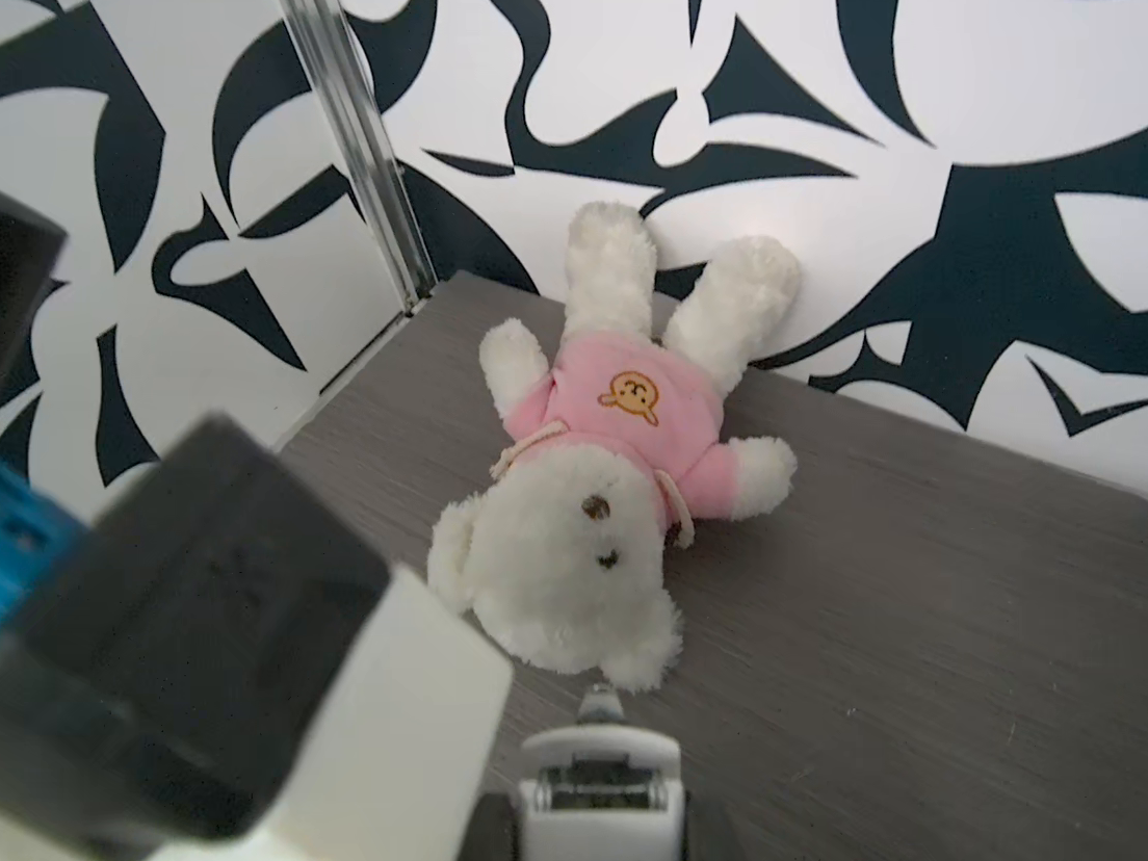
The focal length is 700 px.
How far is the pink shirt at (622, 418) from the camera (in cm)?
43.8
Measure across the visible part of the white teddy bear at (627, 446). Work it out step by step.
Actual size ≈ 19.0 cm
Opposite edges: (498, 414), (789, 487)
Size in the image = √((789 − 498)² + (487 − 414)²) = 300 px
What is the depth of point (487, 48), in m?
0.521
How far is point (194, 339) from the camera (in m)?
0.574
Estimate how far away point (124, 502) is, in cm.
6.3
